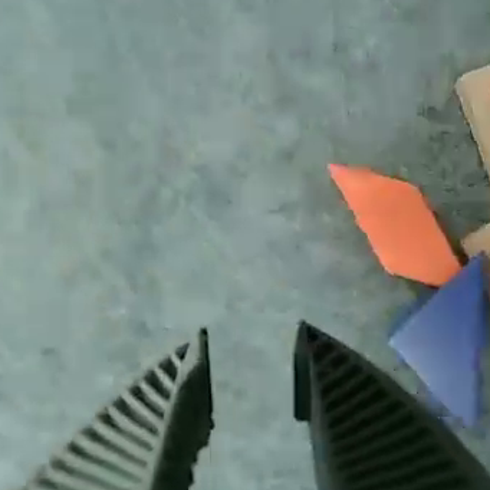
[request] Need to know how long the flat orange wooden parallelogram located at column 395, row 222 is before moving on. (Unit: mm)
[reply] Around 50 mm long.
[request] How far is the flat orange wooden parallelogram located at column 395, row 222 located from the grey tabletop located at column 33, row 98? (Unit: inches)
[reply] Just about 6.7 in.
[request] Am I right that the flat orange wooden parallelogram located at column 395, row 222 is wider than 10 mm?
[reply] Yep.
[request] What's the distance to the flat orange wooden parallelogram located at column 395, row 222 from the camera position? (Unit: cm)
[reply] Looks like 24.3 cm.
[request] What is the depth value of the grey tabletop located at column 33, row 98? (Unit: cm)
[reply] 28.9 cm from the camera.
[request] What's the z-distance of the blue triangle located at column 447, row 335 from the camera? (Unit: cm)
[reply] 23.1 cm from the camera.
